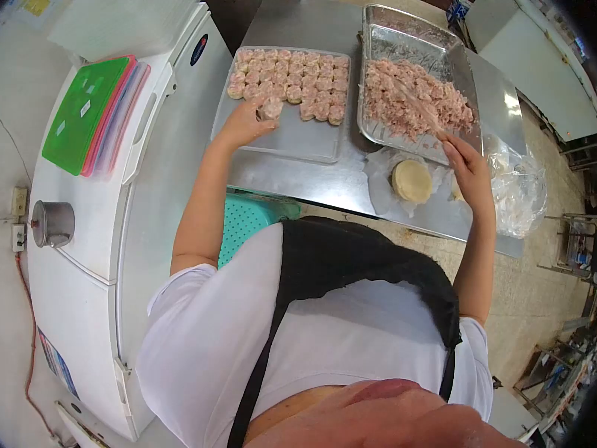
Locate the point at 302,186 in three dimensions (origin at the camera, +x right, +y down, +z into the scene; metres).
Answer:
(0.009, -0.085, 0.514)

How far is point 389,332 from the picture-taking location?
0.605 ft

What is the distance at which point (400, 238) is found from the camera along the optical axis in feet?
4.370

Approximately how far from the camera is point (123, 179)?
39.4 cm

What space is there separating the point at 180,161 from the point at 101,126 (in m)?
0.289

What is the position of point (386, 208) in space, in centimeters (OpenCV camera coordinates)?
(20.1, -3.6, 49.7)

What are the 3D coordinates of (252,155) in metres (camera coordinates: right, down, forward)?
(-0.104, -0.160, 0.509)

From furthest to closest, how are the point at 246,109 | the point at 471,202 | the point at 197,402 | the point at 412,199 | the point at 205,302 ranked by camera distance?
the point at 412,199
the point at 246,109
the point at 471,202
the point at 205,302
the point at 197,402

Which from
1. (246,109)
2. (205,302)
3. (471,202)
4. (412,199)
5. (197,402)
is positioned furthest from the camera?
(412,199)

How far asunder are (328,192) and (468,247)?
1.057ft

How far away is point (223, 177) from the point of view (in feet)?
1.180

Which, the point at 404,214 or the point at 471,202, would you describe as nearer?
the point at 471,202

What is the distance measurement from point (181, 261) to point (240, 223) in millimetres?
443

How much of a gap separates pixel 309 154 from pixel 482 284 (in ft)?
1.445

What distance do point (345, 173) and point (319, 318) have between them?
38.7 centimetres

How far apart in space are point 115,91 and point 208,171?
1.074 ft

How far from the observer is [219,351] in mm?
156

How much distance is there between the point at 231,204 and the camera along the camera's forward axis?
76.7 cm

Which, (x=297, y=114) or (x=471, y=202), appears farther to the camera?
(x=297, y=114)

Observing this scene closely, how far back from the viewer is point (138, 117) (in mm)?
391

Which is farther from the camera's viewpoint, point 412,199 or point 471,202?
point 412,199

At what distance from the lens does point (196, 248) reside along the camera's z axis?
0.338 meters

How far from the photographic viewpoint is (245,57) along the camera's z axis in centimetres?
47.1
